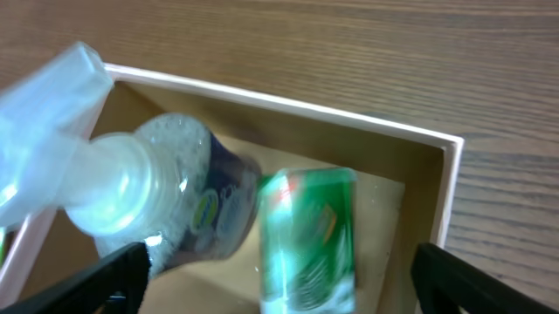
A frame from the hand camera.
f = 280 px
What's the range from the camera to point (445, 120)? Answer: Roughly 21 centimetres
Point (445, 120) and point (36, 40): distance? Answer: Roughly 45 centimetres
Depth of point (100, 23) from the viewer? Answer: Roughly 32 centimetres
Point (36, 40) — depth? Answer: Roughly 34 centimetres
